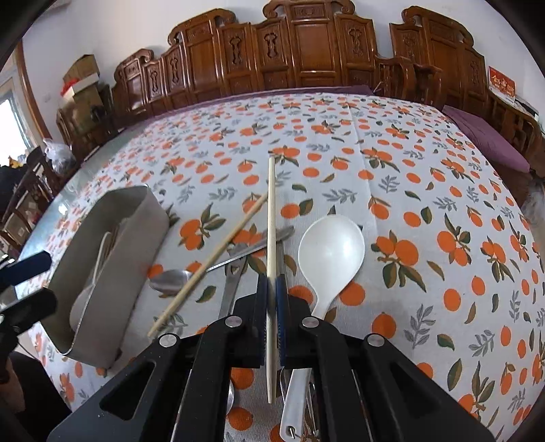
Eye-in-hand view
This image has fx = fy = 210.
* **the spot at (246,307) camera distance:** 9 cm
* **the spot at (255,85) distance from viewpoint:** 103 cm
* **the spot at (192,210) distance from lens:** 24 cm
